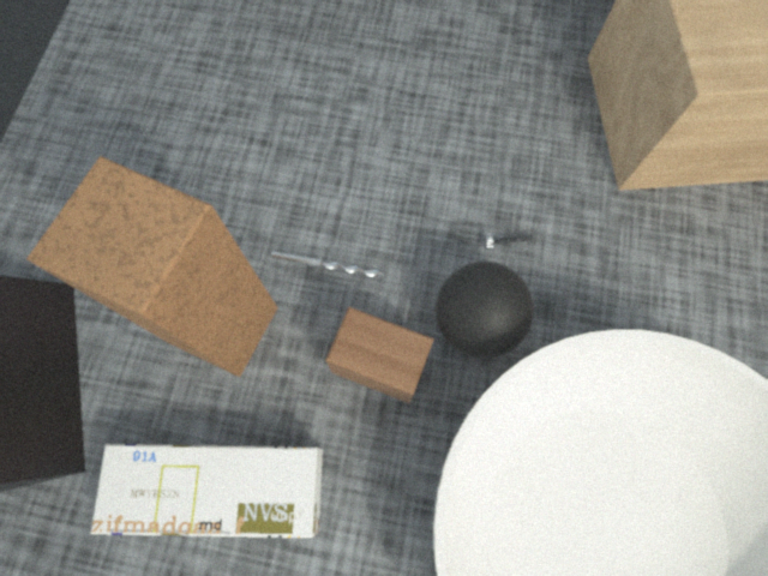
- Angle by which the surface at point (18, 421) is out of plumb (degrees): 37
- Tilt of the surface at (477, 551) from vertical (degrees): 50
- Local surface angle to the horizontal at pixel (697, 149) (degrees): 90
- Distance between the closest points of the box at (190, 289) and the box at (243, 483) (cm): 3
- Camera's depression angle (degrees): 72
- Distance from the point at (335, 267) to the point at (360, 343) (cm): 6
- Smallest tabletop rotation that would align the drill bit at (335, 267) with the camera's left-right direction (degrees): 11
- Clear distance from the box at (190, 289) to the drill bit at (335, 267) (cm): 2
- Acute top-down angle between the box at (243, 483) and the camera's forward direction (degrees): 89
